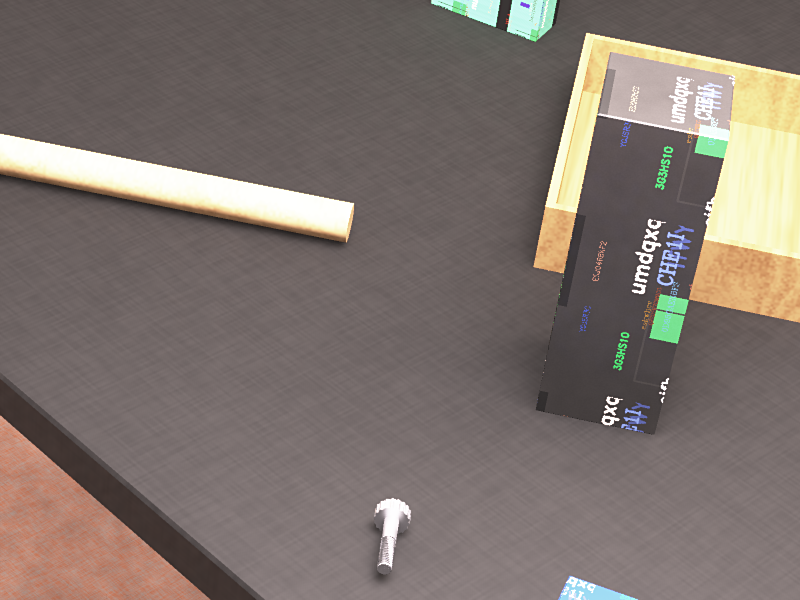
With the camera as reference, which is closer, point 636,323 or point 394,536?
point 394,536

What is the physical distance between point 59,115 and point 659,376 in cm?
46.3

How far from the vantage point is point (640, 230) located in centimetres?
115.4

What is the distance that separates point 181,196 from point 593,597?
411 millimetres

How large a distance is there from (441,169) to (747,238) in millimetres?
207

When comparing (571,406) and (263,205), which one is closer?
(571,406)

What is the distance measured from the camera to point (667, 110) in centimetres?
113.0

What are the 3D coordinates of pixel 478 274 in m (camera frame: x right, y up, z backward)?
(0.049, 0.016, -1.339)

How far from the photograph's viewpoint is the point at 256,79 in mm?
1497

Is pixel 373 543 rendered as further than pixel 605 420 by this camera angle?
No

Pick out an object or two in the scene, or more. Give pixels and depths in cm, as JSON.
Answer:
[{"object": "box", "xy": [636, 241], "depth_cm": 115.9}]

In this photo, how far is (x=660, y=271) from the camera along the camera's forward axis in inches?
45.94

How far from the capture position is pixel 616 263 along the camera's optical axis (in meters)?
1.169

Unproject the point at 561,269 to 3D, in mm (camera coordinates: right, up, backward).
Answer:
(102, 19, -1351)

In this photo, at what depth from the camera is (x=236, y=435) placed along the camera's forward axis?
1185mm

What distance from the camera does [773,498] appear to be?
1199 millimetres

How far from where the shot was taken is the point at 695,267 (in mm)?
1162

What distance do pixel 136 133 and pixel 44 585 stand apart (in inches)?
38.86
